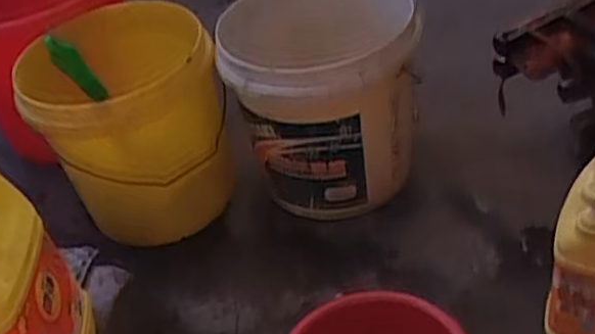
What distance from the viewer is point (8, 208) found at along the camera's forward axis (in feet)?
2.316

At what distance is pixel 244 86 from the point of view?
1.017 metres

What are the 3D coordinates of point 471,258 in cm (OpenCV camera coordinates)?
(23.2, 12.2, 97.4)

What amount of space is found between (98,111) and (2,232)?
0.939ft

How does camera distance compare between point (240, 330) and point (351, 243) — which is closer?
point (240, 330)

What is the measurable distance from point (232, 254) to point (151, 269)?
0.115 metres

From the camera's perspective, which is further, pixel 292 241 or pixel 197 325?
pixel 292 241

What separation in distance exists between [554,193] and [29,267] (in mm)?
832

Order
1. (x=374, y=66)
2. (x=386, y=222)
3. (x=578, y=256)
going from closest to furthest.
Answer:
(x=578, y=256) → (x=374, y=66) → (x=386, y=222)

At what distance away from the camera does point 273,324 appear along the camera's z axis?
95.7 centimetres

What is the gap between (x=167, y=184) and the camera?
3.433 feet

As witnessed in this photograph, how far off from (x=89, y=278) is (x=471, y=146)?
21.96 inches

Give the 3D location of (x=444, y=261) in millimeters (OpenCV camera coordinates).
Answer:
(192, 125, 961)

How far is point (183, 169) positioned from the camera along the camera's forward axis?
1.049 m

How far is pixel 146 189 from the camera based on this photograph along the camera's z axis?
1.061m

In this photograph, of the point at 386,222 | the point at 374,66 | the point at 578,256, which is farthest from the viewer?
the point at 386,222

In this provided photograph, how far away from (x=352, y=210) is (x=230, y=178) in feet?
0.592

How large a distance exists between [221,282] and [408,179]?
30.4 cm

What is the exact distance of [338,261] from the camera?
107.3 centimetres

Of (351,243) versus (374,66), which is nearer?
(374,66)

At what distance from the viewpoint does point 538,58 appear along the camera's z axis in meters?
1.022

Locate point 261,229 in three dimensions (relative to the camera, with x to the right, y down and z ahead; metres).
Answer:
(-0.053, 0.091, 1.074)

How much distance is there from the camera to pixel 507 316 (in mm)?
898
